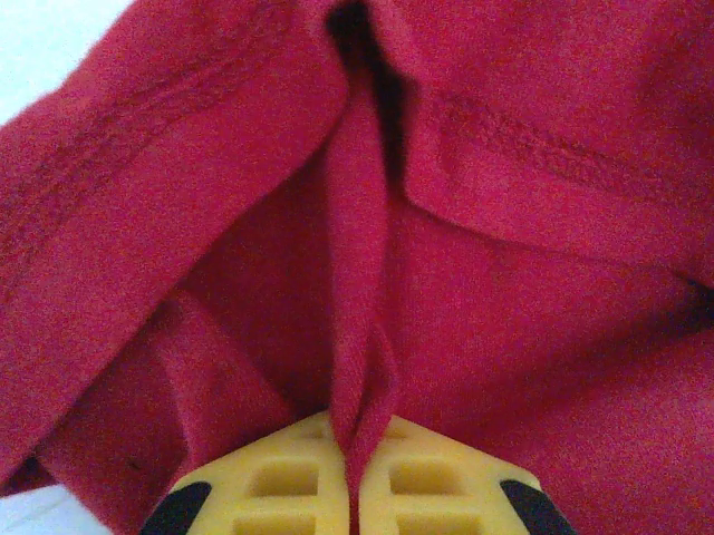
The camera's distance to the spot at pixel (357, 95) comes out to three inches.
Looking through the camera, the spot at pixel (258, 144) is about three inches away.
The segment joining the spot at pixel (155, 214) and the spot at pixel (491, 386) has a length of three inches.
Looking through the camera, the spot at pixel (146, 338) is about three inches away.
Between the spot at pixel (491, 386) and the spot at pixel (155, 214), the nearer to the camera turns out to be the spot at pixel (155, 214).
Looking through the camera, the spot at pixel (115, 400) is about three inches away.
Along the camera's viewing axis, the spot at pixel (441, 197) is three inches out.
